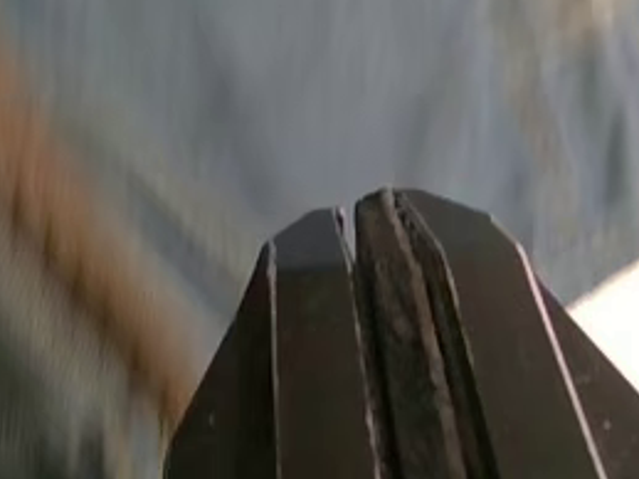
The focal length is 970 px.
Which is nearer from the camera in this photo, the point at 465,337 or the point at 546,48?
the point at 465,337

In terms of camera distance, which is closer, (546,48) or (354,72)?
(354,72)

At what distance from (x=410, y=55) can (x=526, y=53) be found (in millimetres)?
59

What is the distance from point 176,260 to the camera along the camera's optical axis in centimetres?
18.3

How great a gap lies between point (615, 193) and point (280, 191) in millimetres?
169

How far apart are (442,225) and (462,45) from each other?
0.203 meters

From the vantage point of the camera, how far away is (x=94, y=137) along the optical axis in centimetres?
17.1

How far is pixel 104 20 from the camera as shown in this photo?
6.94 inches

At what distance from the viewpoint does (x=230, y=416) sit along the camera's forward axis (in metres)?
0.066

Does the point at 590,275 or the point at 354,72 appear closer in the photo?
the point at 354,72

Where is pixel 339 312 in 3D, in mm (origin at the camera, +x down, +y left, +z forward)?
(5, -1, 72)

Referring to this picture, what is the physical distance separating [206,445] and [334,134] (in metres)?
0.168

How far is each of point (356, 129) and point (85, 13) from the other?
0.268ft

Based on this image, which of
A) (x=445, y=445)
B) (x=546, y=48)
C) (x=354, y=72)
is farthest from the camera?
(x=546, y=48)

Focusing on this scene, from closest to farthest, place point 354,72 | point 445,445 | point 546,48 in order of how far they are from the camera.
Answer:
1. point 445,445
2. point 354,72
3. point 546,48

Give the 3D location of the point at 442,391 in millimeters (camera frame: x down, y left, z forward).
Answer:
(10, -8, 67)

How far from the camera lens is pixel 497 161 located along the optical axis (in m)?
0.282

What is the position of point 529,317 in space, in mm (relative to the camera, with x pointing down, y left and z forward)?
(6, -15, 71)

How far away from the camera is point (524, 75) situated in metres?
0.297

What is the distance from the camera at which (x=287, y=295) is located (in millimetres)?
74

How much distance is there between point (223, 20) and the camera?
0.664 feet

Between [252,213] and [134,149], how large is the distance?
0.109 ft

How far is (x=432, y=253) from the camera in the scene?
0.252 feet
